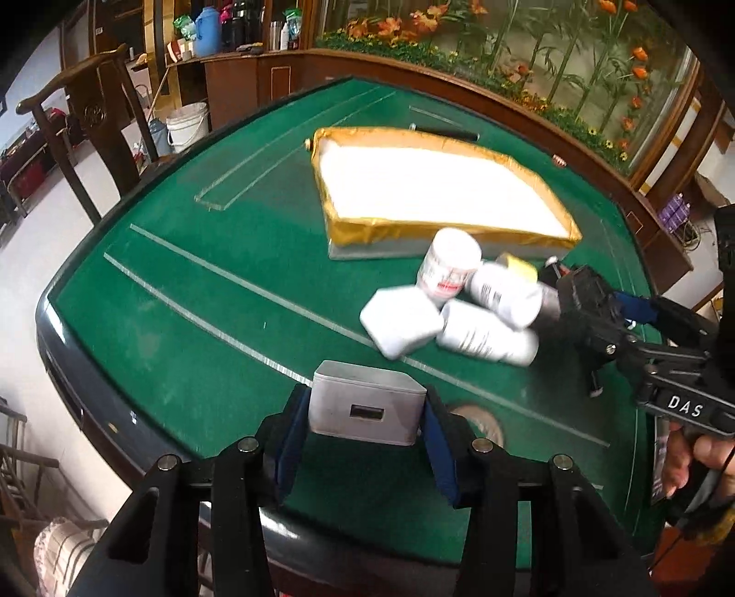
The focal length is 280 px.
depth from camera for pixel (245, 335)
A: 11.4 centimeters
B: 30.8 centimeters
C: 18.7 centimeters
C: 18.7 centimeters
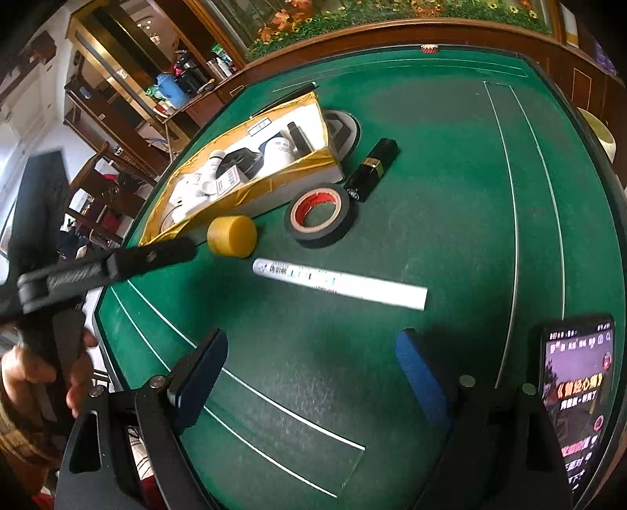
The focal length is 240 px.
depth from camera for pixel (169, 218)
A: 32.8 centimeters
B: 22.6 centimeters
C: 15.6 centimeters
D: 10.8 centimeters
A: 32.8 centimeters
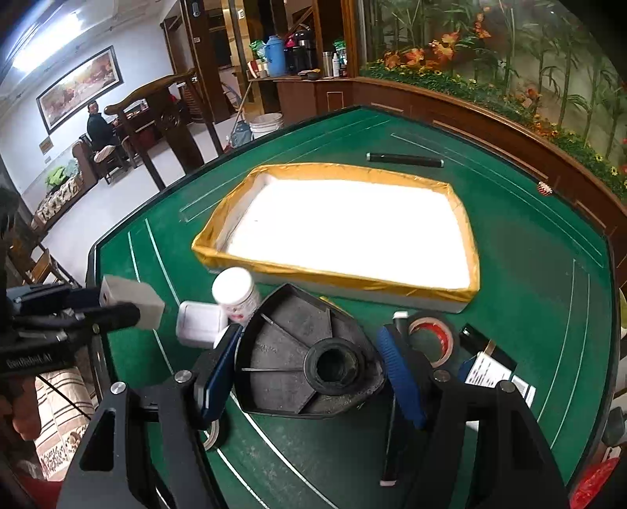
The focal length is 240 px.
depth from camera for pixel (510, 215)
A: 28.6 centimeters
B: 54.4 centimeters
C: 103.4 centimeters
A: 28.6 centimeters
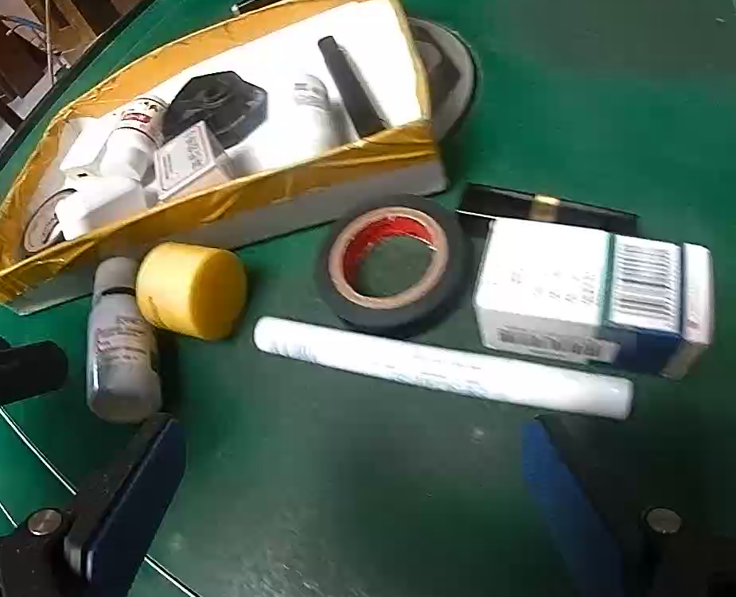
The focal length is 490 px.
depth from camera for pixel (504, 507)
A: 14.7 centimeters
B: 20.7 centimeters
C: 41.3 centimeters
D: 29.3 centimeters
A: 14.7 centimeters
